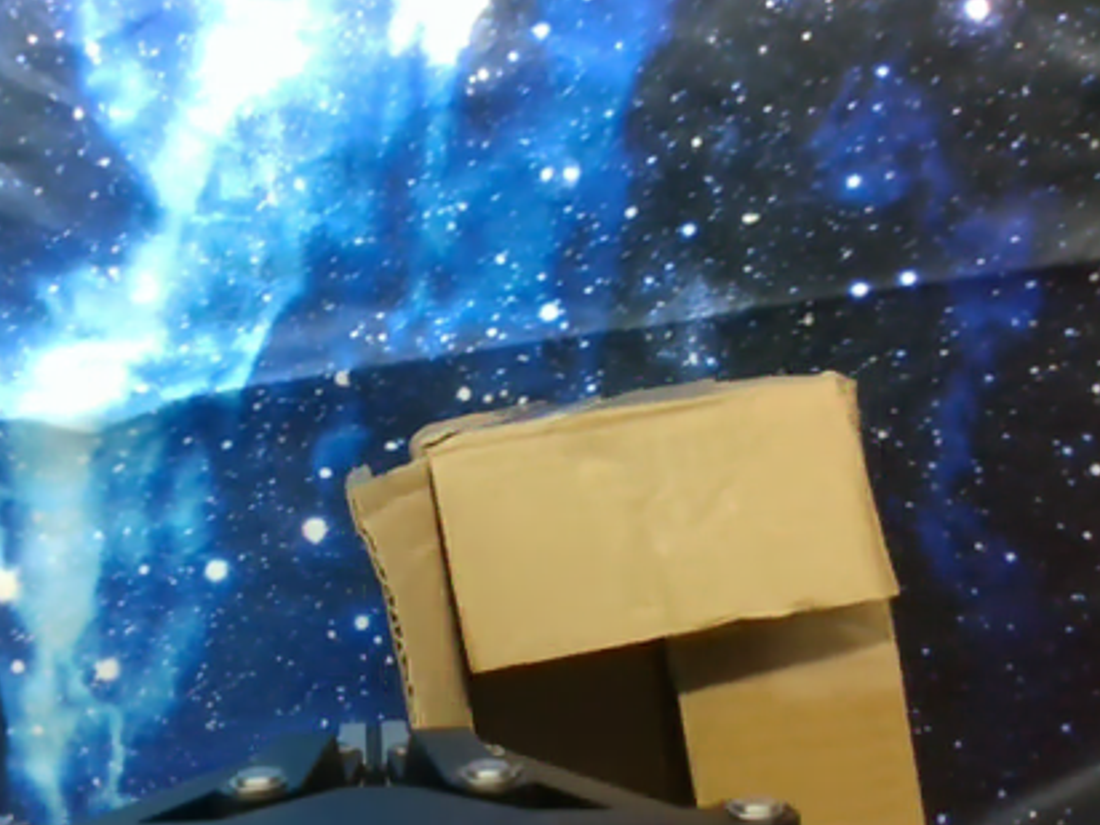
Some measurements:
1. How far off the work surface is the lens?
17.4 inches
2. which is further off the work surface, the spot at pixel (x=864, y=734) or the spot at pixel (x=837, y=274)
the spot at pixel (x=864, y=734)
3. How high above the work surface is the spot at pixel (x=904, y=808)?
5.2 inches
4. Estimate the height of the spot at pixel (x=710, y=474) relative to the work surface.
5.6 inches
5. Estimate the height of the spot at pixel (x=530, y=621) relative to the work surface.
5.8 inches
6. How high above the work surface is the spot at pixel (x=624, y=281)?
0.0 inches
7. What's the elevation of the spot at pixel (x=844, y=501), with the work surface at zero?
5.9 inches
